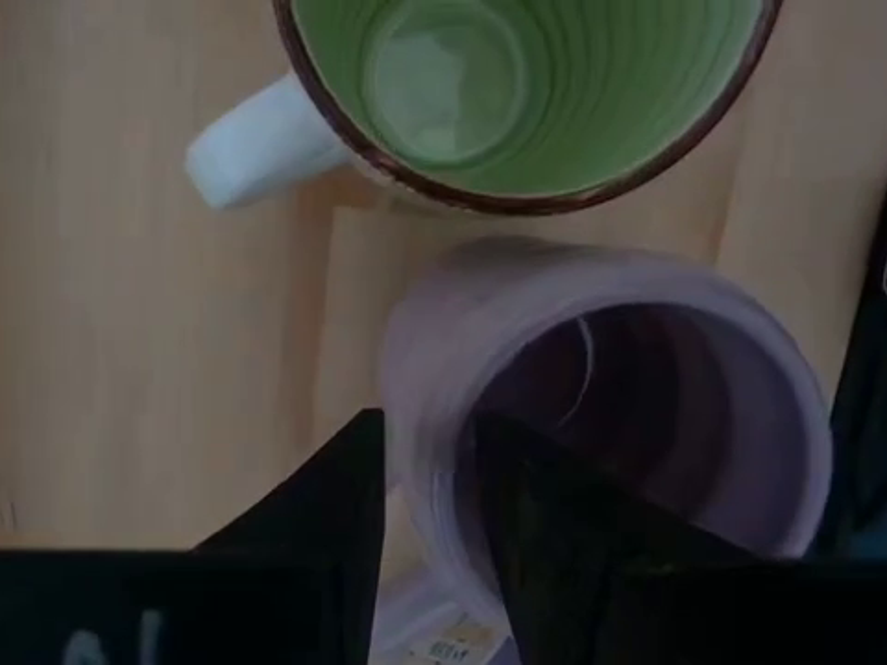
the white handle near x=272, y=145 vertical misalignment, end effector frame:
5.1 cm up
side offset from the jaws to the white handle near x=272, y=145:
3.3 cm left
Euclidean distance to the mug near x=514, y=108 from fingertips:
12.7 cm
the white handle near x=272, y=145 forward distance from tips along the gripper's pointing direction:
2.7 cm
